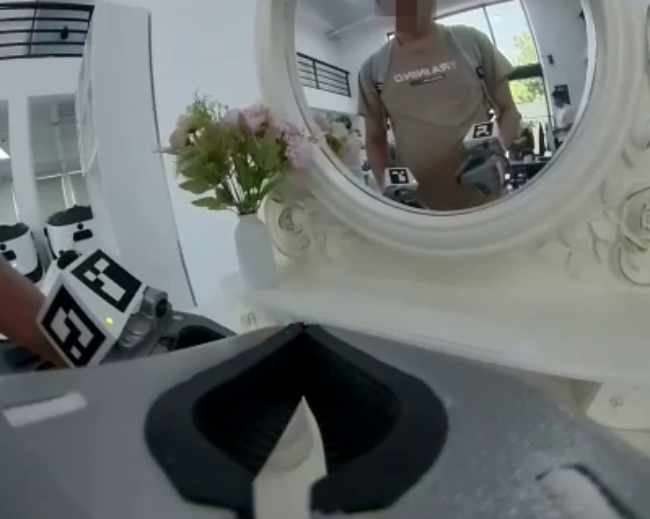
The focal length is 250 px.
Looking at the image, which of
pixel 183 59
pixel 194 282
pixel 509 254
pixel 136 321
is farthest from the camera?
pixel 194 282

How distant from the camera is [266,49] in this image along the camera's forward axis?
1.051 feet

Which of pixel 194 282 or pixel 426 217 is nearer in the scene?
pixel 426 217

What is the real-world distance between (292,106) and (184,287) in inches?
38.12

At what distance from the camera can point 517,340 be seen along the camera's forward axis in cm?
21.9

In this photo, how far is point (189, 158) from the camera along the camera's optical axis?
0.323 meters

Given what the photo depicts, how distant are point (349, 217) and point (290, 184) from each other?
0.122 metres

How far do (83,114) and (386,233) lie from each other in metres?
1.512

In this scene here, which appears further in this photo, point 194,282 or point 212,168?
point 194,282

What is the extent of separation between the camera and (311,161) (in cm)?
36.3

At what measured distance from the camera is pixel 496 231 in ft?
0.850

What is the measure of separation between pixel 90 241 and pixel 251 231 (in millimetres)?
2086

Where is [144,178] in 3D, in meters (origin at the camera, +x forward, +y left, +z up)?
(0.796, 0.721, 0.298)

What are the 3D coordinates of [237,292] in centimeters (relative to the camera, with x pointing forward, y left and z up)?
(43.5, 15.7, -6.2)

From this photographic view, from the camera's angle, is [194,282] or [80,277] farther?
[194,282]

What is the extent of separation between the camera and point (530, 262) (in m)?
0.257

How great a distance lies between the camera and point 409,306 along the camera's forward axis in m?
0.316

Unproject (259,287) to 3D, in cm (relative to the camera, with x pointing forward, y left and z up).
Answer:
(41.9, 11.1, -4.9)

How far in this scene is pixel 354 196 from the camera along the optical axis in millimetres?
356

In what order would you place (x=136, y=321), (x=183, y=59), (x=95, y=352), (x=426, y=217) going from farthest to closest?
(x=183, y=59), (x=426, y=217), (x=136, y=321), (x=95, y=352)

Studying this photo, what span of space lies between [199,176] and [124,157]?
0.718 meters

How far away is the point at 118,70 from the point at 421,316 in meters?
1.240

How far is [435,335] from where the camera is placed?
25.9 centimetres
